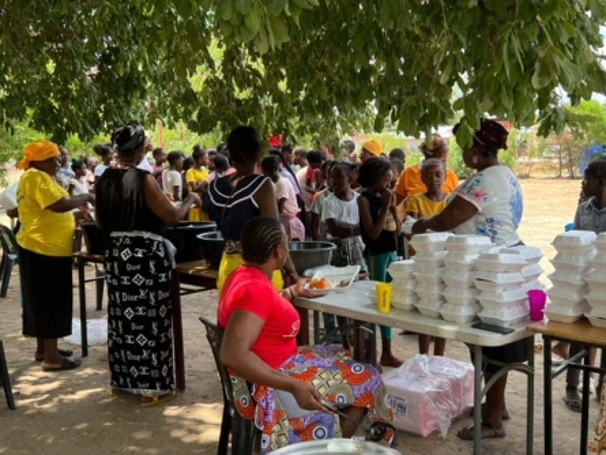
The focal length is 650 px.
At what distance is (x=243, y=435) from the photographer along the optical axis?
3.19 meters

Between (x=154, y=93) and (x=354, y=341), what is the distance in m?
4.63

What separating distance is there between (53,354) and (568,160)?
2587 centimetres

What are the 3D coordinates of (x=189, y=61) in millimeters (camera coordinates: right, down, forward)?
(-815, -1199, 4709)

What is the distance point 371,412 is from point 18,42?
5306 mm

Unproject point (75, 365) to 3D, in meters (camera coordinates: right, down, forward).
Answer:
(-1.88, 1.14, 5.59)

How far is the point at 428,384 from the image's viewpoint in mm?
4118

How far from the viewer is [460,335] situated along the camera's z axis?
118 inches

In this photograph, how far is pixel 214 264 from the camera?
14.9 feet

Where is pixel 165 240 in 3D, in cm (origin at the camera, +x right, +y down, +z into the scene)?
(-96, 9, 465)

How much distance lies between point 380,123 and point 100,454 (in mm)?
2593

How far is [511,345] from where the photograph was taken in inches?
145

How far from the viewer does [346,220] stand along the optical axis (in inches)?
228

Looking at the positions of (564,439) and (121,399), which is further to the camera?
(121,399)

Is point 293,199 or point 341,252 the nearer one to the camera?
point 341,252

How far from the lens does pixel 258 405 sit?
2.94m

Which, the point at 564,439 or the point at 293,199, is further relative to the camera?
the point at 293,199

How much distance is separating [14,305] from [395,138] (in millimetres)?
22696

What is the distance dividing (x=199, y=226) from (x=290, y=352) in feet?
7.23

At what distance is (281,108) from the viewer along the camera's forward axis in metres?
5.29

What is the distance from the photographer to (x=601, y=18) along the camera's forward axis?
258 centimetres

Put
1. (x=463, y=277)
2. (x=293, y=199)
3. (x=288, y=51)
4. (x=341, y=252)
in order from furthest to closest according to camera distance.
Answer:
(x=293, y=199), (x=341, y=252), (x=288, y=51), (x=463, y=277)

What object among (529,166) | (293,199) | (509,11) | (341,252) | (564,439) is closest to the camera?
(509,11)
